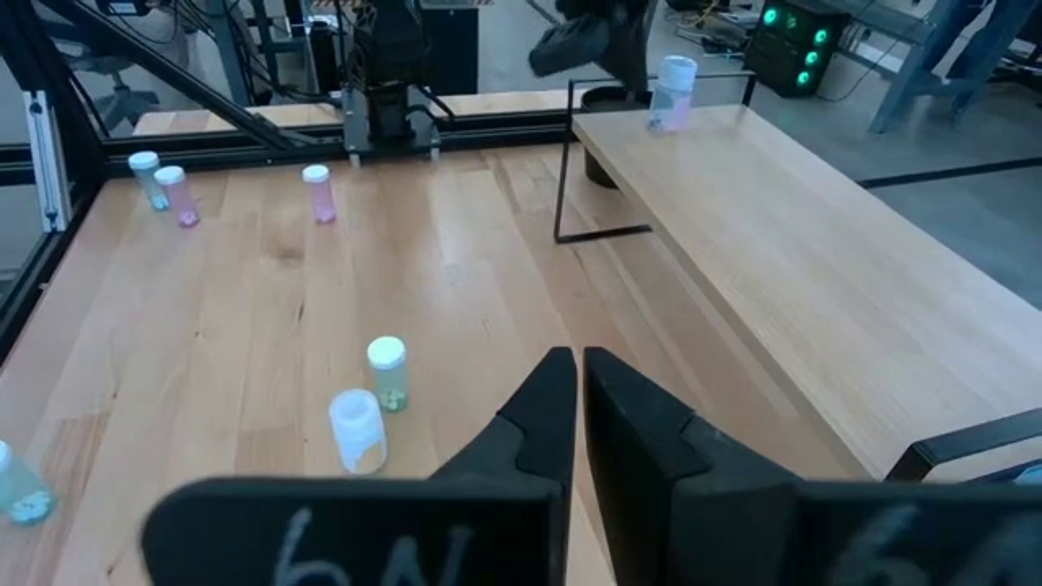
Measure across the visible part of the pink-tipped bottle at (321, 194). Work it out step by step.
Physical size ~ 6.8 cm
Edges: (313, 165), (330, 222)
Size in the image = sqrt((330 - 313)**2 + (222 - 165)**2) = 59 px
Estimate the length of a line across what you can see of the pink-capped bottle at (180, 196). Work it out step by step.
Physical size ~ 6.7 cm
Edges: (166, 168), (194, 224)
Size in the image = sqrt((194 - 166)**2 + (224 - 168)**2) = 63 px
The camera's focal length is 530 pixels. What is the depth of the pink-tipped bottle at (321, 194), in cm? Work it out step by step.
Depth = focal length * physical size / size in the image = 530 * 6.8 / 59 = 61.1 cm
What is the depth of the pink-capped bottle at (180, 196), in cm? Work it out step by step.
Depth = focal length * physical size / size in the image = 530 * 6.7 / 63 = 56.4 cm
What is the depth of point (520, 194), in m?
0.680
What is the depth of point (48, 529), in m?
0.336
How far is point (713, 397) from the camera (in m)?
0.449
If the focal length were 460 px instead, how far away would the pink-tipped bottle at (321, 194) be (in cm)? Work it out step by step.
Depth = focal length * physical size / size in the image = 460 * 6.8 / 59 = 53.0 cm
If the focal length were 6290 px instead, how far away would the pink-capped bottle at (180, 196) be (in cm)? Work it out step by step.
Depth = focal length * physical size / size in the image = 6290 * 6.7 / 63 = 668.9 cm
